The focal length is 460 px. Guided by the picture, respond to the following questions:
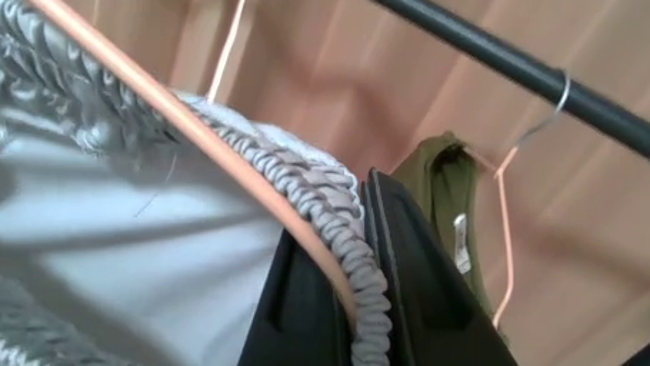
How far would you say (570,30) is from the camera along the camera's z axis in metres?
0.50

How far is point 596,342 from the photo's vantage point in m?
0.65

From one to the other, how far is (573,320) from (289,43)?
535mm

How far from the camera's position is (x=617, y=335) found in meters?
0.63

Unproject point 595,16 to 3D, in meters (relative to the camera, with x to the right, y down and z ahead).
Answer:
(0.275, -0.169, 0.486)

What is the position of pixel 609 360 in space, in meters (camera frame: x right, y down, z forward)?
(0.412, 0.258, 0.665)

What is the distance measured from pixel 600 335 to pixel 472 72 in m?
0.41

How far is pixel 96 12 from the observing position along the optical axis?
670 millimetres

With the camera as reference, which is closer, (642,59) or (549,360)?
(642,59)

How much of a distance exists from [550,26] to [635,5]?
0.07 meters

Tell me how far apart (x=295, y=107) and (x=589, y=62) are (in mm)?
343

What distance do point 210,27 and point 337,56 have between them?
0.18 meters

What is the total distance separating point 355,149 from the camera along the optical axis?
641 mm

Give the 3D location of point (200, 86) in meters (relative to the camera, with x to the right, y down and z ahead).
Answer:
(-0.178, -0.138, 0.675)

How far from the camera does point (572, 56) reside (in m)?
0.51

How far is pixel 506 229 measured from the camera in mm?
590

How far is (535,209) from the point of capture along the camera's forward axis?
57.1 centimetres

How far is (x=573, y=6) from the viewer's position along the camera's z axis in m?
0.49

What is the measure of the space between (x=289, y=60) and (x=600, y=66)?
1.135ft

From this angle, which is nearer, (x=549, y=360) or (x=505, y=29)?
(x=505, y=29)
